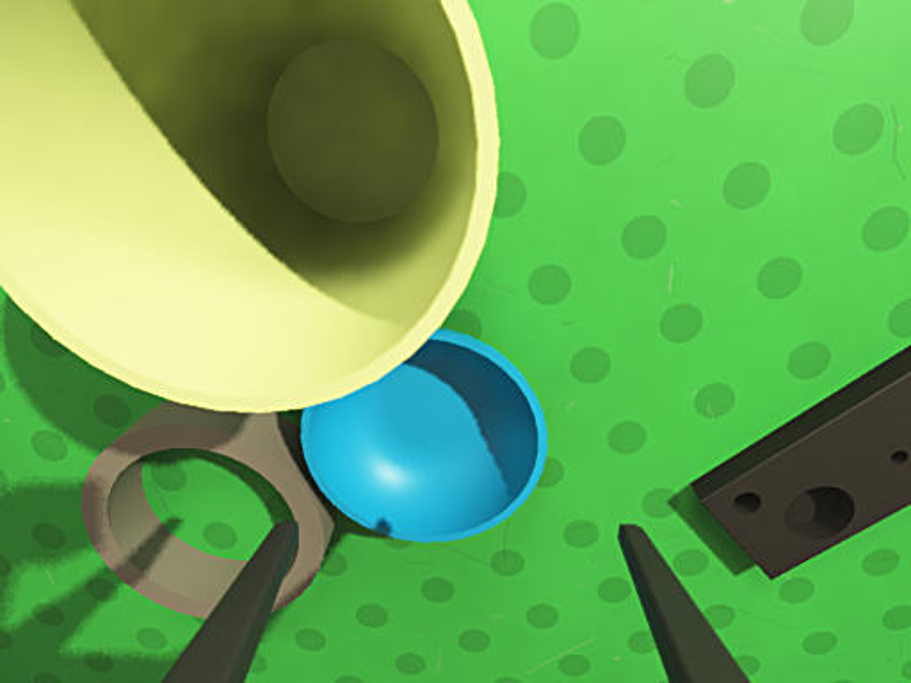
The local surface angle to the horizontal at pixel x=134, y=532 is 90 degrees.
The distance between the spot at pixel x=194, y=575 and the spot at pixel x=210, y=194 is 7.0 inches.
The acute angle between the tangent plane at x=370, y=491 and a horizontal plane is 61 degrees.
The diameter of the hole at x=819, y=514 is 1.0 inches.
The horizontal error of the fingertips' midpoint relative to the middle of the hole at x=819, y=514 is 6.1 inches.
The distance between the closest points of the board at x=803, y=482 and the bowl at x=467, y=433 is 2.8 inches.
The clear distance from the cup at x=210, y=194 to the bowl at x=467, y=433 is 1.0 inches.
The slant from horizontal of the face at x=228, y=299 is 83 degrees.
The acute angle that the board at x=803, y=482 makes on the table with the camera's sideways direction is 42 degrees.
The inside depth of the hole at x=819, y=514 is 0.4 inches.
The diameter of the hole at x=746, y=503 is 0.4 inches.
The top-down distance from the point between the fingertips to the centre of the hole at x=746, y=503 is 5.0 inches.
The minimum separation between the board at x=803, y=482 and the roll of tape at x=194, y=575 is 5.8 inches.
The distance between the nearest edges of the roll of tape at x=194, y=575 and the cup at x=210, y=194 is 3.0 inches.
